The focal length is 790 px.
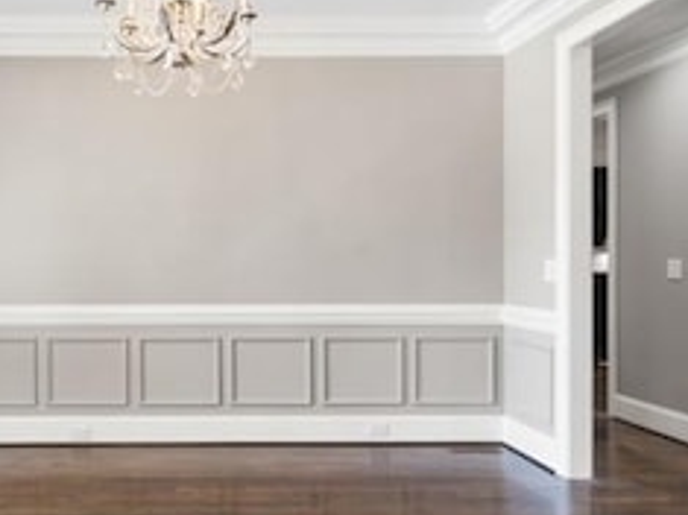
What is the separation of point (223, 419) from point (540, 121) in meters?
2.66

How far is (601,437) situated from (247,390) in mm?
2452

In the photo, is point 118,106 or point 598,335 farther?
point 598,335

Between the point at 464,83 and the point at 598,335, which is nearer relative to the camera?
the point at 464,83

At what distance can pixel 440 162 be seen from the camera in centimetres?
539

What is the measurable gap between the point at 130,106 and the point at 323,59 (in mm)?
1283

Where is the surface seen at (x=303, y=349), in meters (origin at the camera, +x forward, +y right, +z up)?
(5.18, -0.30, -0.59)

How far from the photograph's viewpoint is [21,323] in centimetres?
480

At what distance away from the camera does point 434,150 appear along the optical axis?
538 cm

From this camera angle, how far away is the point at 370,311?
529 centimetres

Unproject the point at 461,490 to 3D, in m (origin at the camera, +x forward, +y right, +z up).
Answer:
(4.38, 0.56, -1.21)

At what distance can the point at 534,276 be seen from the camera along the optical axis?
5119 millimetres

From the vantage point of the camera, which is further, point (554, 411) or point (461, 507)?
point (554, 411)

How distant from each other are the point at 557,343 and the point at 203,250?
2154mm

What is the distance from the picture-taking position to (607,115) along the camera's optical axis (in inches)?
261

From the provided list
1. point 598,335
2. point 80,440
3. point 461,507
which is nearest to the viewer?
point 461,507

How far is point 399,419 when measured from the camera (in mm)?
5326

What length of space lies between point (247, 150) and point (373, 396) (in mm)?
1783

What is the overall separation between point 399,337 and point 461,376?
1.54ft

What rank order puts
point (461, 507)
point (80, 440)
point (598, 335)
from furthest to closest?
point (598, 335), point (80, 440), point (461, 507)

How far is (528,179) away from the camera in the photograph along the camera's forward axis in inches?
203

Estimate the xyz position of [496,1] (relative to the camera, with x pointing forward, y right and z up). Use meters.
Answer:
(4.95, 0.83, 1.51)

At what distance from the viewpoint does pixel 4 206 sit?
187 inches
